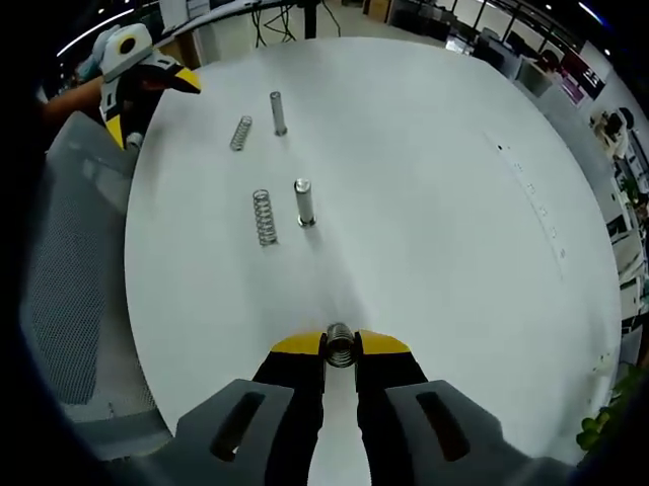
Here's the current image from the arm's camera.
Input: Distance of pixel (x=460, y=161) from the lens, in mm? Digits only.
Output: 238
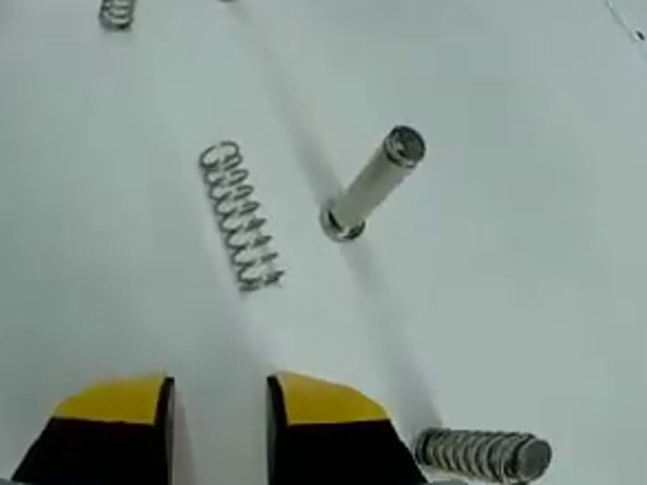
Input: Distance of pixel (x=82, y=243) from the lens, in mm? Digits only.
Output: 143
